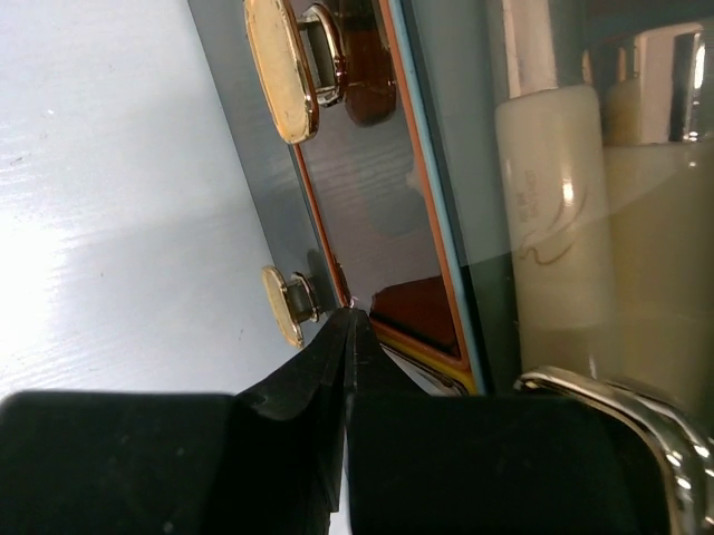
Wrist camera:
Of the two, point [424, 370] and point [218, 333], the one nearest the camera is point [424, 370].
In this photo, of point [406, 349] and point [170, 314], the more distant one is point [170, 314].
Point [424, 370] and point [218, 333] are 0.14 m apart.
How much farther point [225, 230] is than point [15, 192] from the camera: 0.04 m.
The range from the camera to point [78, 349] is 0.20 m.
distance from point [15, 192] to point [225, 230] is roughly 0.09 m
